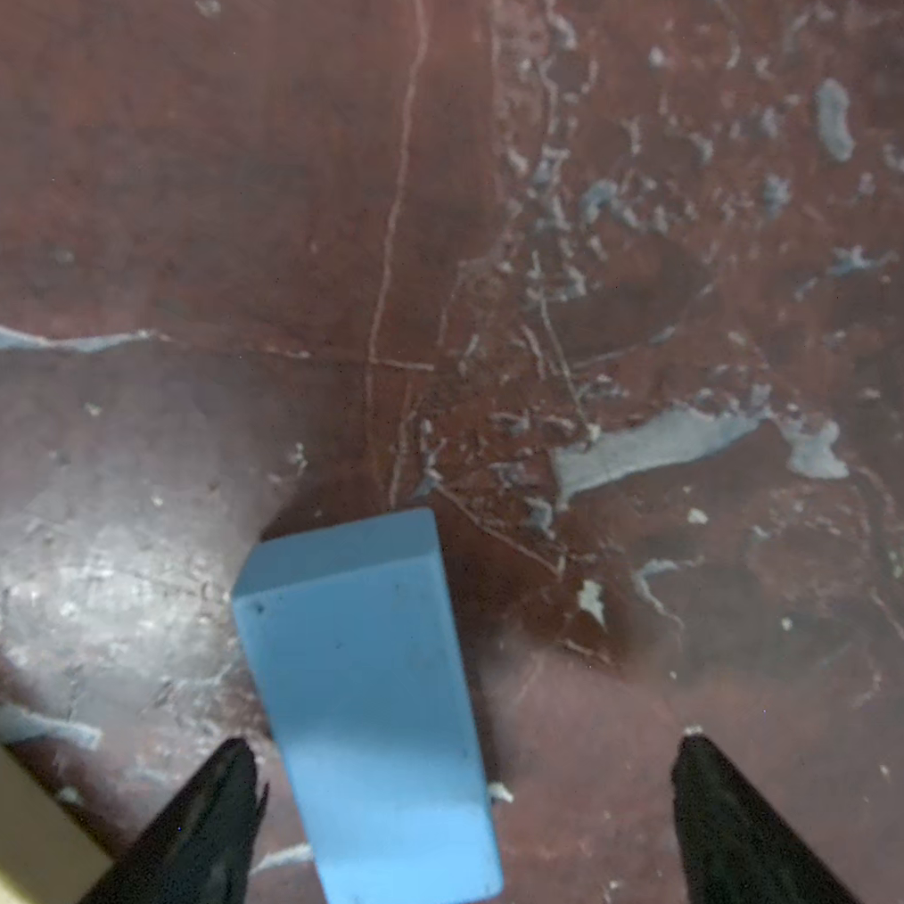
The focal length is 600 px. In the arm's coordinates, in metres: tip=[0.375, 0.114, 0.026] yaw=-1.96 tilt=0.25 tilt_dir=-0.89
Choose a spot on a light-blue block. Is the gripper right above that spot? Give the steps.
Light-blue block: pixel (343, 610)
Going straight down, the gripper lands at: (467, 767)
Error right in the picture ≈ -0.017 m
Error up in the picture ≈ 0.029 m
Picture right, in the arm's axes = (cos(yaw), sin(yaw)) = (cos(-1.96), sin(-1.96)) = (-0.379, -0.925)
Picture up, in the arm's axes = (-sin(yaw), cos(yaw)) = (0.925, -0.379)
Move = error right × picture right + error up × picture up = -0.017 × (-0.379, -0.925) + 0.029 × (0.925, -0.379) = (0.033, 0.005) m
Goal = tip + move = (0.375, 0.114) + (0.033, 0.005) = (0.408, 0.119) m
Length of the move = √(0.033² + 0.005²) = 0.033 m
Lined up (within 0.02 m)? 0.033 ≥ 0.02, so no
